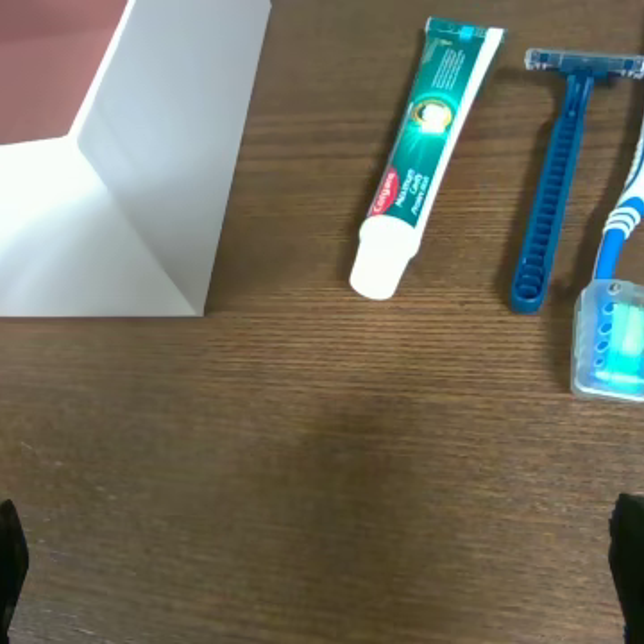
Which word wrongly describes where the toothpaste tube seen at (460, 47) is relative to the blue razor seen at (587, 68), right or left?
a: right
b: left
a
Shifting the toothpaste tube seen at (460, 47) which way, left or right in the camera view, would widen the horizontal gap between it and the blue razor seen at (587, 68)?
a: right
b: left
b
